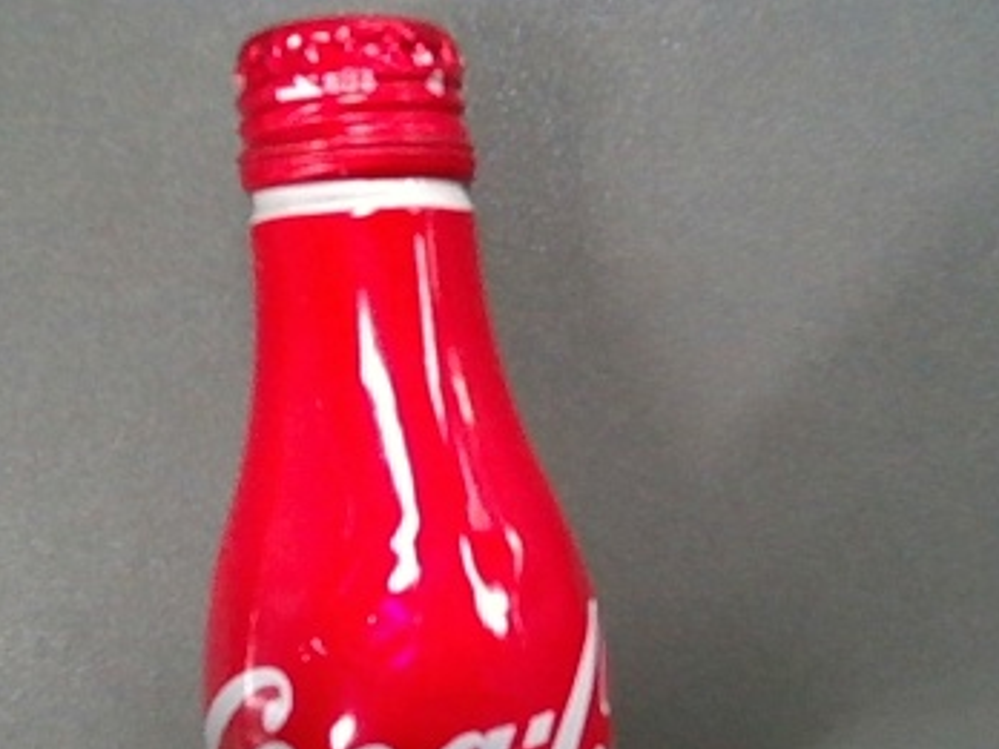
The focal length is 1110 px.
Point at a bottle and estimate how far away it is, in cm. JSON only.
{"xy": [403, 707], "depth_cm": 11.3}
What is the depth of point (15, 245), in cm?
16.0
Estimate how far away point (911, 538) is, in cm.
16.8
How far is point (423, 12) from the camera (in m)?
0.158
